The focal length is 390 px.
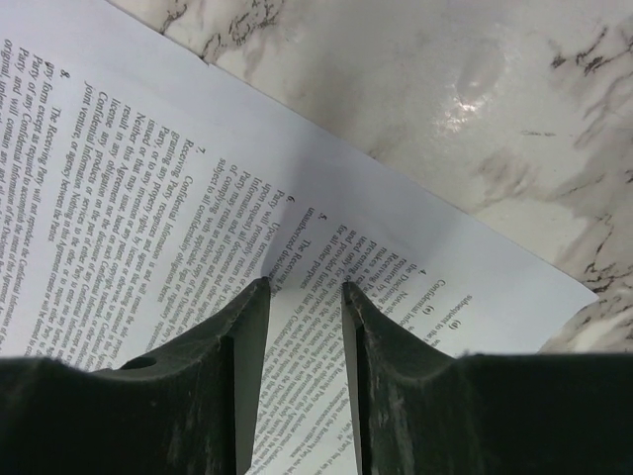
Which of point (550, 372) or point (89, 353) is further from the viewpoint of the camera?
point (89, 353)

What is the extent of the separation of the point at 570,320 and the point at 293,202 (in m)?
0.118

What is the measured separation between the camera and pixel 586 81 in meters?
0.113

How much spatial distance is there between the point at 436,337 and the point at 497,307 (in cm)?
2.7

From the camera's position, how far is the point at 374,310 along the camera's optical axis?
0.111 m

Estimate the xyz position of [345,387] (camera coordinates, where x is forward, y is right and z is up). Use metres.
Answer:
(0.176, 0.012, -0.067)

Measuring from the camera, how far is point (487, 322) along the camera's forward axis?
15.5 centimetres

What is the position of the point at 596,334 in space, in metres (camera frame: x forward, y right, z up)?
(0.154, 0.112, -0.038)

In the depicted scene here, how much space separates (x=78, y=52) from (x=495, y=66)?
0.417 feet

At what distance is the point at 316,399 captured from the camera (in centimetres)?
18.0

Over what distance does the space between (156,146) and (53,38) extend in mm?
42

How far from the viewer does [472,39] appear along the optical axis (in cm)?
11.1

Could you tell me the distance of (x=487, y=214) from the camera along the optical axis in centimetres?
13.4

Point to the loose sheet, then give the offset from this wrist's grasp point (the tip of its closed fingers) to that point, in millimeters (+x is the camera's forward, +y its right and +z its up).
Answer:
(198, 197), offset (-10, -38, 35)

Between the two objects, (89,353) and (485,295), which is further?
(89,353)

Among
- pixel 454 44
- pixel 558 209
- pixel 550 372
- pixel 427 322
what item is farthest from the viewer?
pixel 427 322

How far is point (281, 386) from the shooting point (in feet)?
0.584

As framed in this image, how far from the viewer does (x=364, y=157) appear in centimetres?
12.8
